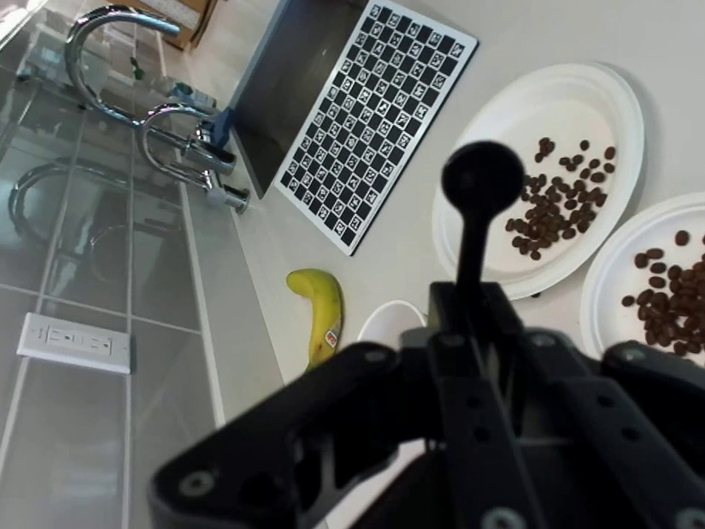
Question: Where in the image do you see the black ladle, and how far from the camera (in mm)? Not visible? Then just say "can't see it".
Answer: (483,179), 142 mm

